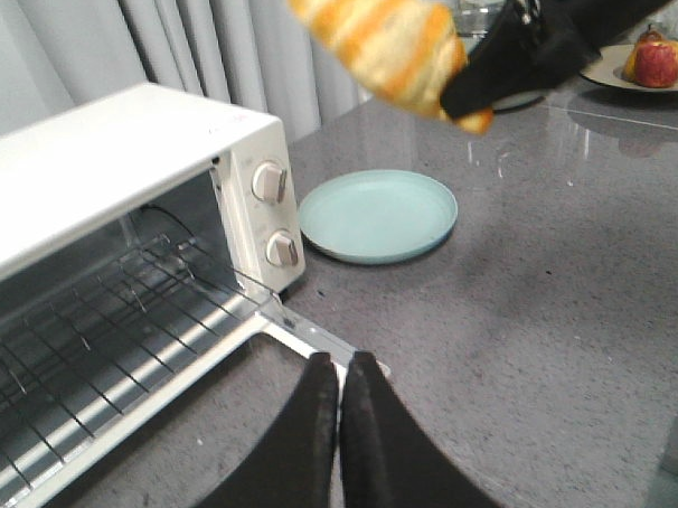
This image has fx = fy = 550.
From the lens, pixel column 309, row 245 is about 0.67 metres away.
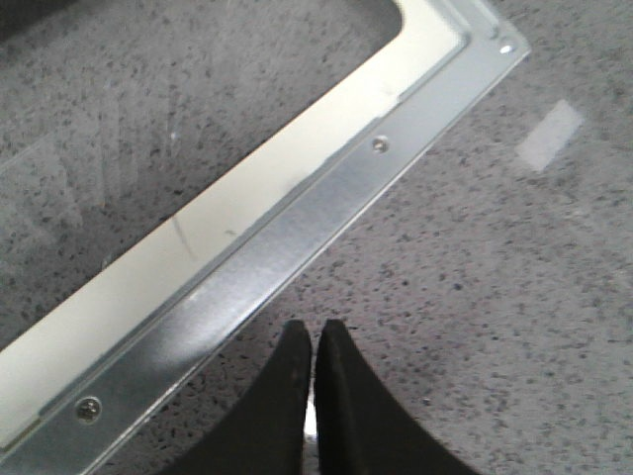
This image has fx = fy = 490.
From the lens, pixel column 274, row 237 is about 0.16 metres away.
